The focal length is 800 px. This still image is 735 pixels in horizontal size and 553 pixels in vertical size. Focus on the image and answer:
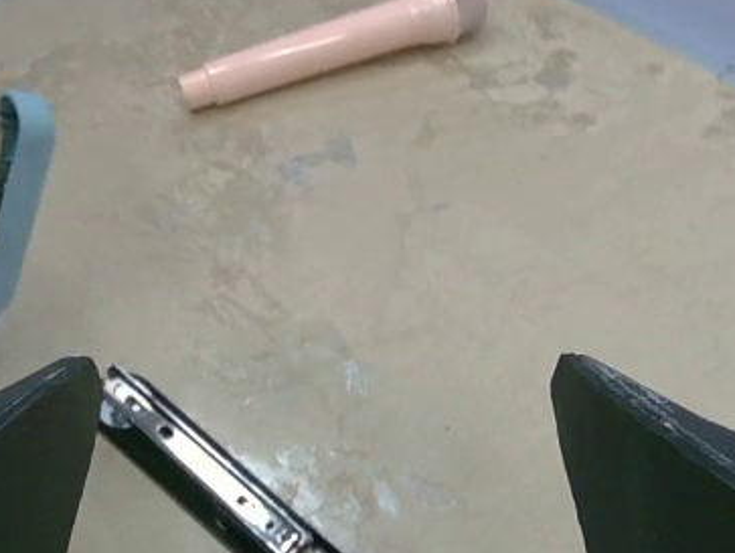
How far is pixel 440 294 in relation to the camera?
0.465m

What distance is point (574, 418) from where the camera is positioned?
0.140m

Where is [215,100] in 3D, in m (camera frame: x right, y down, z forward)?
(-0.107, -0.124, 0.557)

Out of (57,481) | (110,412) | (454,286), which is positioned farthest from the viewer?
(454,286)

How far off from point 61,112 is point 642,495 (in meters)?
0.550

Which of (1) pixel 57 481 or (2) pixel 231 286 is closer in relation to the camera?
(1) pixel 57 481

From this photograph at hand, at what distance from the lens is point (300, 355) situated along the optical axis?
44.2 cm

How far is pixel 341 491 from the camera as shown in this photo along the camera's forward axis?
394mm

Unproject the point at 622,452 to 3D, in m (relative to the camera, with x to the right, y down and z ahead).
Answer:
(0.037, 0.026, 0.117)

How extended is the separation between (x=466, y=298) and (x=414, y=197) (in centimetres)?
8.5

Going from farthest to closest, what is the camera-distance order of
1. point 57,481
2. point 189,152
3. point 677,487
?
1. point 189,152
2. point 57,481
3. point 677,487

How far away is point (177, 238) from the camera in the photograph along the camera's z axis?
0.495m

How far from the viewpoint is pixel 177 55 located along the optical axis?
608mm

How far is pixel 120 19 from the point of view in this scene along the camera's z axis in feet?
2.094

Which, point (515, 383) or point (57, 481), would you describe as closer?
point (57, 481)

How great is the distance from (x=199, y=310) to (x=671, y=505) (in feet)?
1.266

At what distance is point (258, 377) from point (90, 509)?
0.109 m

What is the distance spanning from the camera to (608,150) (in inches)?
21.01

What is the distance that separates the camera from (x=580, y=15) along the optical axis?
24.63 inches

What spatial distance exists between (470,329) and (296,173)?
16.3 cm

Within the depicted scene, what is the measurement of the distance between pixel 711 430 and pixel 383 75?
509 mm

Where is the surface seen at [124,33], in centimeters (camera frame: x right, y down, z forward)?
(-19.4, -19.4, 62.6)
